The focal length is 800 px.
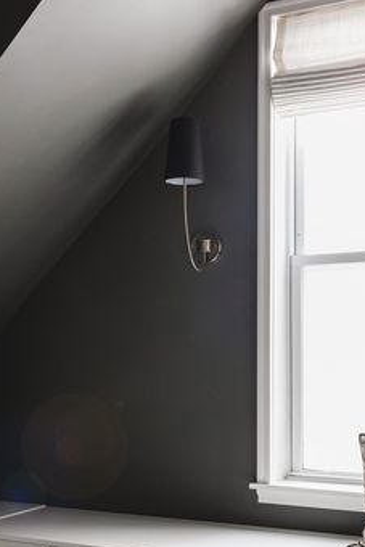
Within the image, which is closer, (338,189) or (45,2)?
(45,2)

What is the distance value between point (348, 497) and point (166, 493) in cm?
80

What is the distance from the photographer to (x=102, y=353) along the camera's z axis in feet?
11.5

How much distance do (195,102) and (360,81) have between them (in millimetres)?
695

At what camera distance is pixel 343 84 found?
305 cm

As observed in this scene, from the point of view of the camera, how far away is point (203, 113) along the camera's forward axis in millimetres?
3333

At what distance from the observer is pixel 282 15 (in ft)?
10.5

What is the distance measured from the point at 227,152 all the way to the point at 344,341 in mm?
896

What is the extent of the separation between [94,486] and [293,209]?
1468mm

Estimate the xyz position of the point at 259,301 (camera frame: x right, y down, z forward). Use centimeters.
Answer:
(30, 11, 313)

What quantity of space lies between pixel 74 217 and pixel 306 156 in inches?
39.7

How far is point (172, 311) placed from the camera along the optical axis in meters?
3.34

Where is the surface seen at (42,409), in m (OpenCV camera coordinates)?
(-0.64, 0.62, 3.62)

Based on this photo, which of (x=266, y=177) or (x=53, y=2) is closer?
(x=53, y=2)

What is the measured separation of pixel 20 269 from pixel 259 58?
4.35ft

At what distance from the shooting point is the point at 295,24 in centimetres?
318

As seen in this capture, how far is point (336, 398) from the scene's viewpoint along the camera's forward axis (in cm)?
311

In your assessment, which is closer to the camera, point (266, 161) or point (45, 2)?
point (45, 2)

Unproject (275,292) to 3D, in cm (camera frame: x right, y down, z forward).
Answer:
(37, 7, 315)

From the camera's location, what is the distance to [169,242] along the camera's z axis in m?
3.36

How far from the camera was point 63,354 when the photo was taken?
11.8 ft
